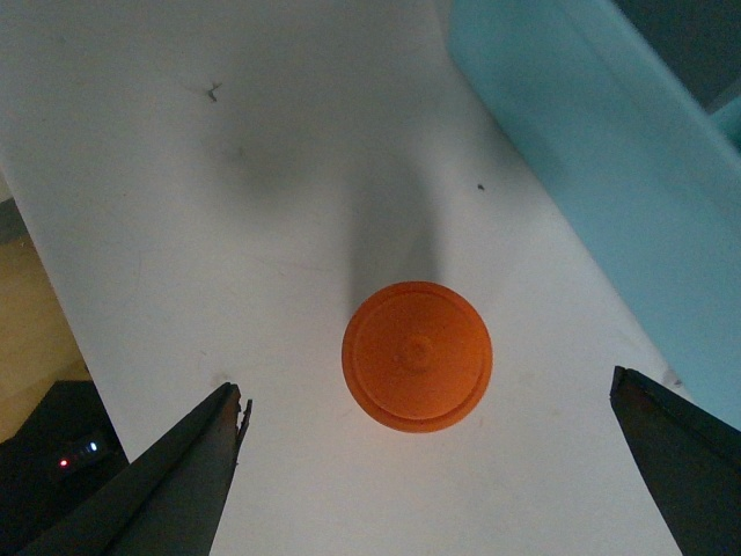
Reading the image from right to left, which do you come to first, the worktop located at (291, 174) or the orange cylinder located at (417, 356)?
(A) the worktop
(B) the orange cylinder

B

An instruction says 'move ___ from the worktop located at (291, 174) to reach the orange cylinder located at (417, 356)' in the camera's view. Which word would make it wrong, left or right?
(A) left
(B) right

A

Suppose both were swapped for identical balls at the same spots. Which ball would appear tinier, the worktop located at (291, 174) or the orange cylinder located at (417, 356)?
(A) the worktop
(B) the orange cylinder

A

